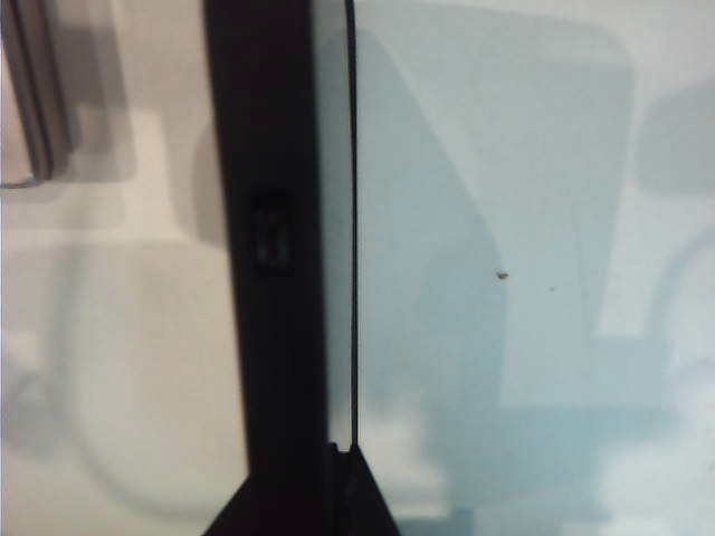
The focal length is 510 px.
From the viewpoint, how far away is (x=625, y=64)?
0.115 metres

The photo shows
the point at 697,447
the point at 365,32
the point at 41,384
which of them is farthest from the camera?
the point at 41,384

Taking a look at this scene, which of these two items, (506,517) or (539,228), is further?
(506,517)

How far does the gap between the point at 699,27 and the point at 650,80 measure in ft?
0.047

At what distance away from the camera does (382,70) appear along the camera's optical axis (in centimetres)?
12.2

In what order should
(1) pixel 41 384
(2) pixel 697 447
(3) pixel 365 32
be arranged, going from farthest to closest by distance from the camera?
(1) pixel 41 384, (2) pixel 697 447, (3) pixel 365 32

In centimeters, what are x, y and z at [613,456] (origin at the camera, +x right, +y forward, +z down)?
(7.2, 14.7, 5.5)

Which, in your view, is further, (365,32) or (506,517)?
(506,517)

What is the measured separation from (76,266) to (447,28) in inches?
4.73

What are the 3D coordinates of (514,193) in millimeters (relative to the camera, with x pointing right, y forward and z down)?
(38, 127, -18)

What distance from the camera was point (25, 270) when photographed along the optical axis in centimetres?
15.0

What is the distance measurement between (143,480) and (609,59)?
0.184m

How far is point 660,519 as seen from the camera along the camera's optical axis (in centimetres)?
15.2

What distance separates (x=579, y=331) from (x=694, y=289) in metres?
0.029

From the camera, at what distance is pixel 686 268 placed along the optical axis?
127 millimetres

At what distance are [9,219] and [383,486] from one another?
0.137 metres

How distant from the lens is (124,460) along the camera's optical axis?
0.170 metres

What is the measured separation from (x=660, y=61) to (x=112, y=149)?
135mm

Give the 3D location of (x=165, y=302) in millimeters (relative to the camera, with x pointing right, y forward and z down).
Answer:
(-58, 149, 10)

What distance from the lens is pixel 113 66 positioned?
0.127 metres

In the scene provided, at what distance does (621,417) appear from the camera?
143 millimetres

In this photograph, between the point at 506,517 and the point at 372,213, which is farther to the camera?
the point at 506,517

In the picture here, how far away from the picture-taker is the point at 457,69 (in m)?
0.119
